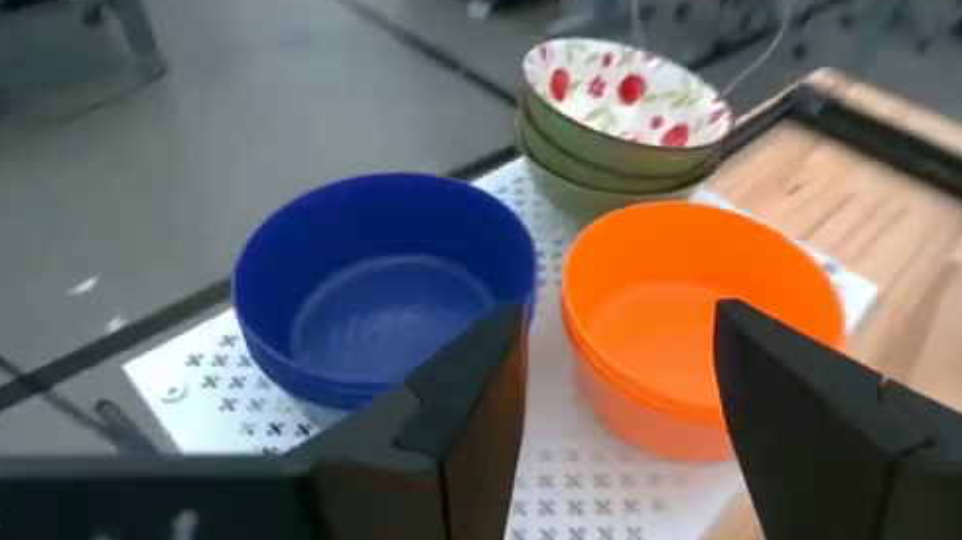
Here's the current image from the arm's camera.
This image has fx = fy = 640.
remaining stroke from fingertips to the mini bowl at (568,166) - 22cm.
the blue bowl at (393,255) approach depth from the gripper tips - 20cm.
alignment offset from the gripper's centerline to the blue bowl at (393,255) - Left 10cm, down 7cm.
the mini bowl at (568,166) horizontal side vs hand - Left.
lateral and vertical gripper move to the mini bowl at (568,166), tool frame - Left 1cm, down 3cm.
